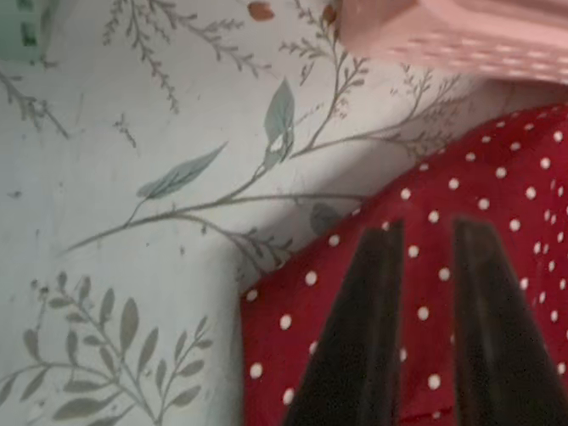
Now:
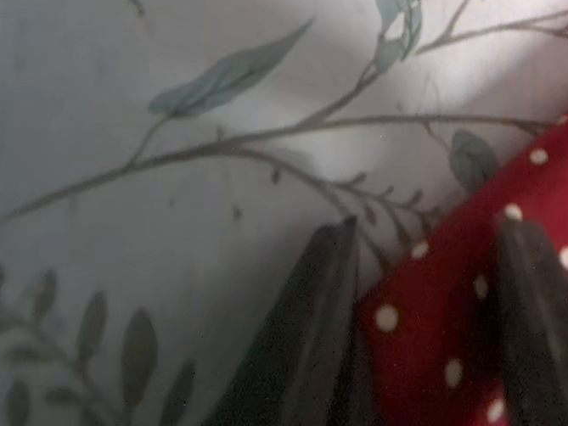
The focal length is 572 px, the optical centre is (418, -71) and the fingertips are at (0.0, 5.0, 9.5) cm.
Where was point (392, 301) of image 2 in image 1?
[257, 288]
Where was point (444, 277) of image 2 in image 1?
[288, 276]
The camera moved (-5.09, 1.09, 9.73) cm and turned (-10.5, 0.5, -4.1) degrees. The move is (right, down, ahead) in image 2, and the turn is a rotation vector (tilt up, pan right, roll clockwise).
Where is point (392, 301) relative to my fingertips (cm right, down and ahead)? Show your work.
In image 1: (257, 288)
Lens distortion: small, but non-square pixels can throw off triangulation
Depth ≈ 8.9 cm
Right of the camera ≈ -0.4 cm
Down from the camera ≈ 5.4 cm
Offset = (right, down, depth) − fingertips = (-0.4, 5.4, 8.9) − (0.0, 5.0, 9.5) = (-0.4, 0.4, -0.6) cm
Between the fingers? yes
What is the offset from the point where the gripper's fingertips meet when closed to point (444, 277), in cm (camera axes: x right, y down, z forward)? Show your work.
In image 1: (288, 276)
Lens distortion: small
With the camera's turn undone = (288, 276) rotated by (10.5, -0.5, 4.1) degrees = (275, 137)
Parallax in x = 275 − 444 = -169 px
Pixels from centre = 275 − 418 = -143 px
Depth = (focal length × move right − pixels from centre × move ahead) ÷ parallax = (572 × (-5.09) − (-143) × 9.73) ÷ (-169) = (-2911.48 − (-1391.39)) ÷ (-169) = -1520.09 ÷ (-169) = 9.0 cm
Right of the camera ≈ 0.4 cm
Down from the camera ≈ 5.1 cm
Offset = (right, down, depth) − fingertips = (0.4, 5.1, 9.0) − (0.0, 5.0, 9.5) = (0.4, 0.1, -0.5) cm
Between the fingers? yes
